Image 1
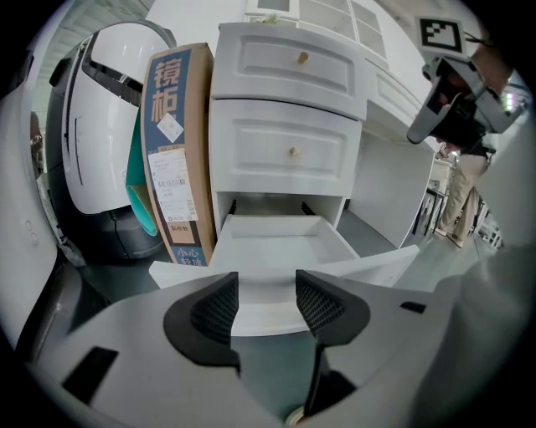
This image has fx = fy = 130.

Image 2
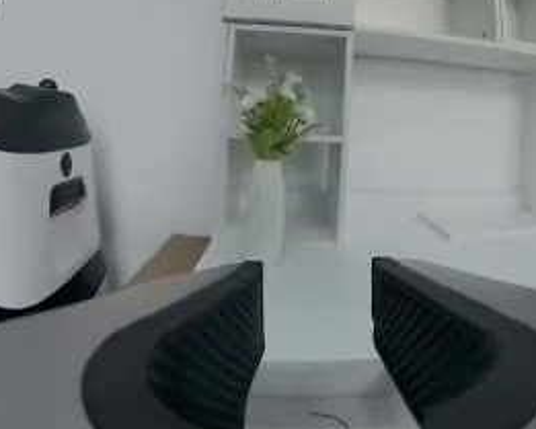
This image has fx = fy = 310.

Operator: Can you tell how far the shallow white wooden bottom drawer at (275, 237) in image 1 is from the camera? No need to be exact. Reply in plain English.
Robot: Approximately 44 cm.
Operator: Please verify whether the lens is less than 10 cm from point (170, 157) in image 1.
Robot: No.
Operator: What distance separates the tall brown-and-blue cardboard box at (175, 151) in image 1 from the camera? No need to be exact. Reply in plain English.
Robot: 23 cm, roughly.
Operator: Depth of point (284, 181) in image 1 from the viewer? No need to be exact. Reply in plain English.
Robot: Roughly 31 cm from the viewpoint.
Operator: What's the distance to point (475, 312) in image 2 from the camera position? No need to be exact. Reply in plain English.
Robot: It's roughly 7 cm from the lens.
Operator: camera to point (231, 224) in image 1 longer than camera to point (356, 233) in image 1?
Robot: No.
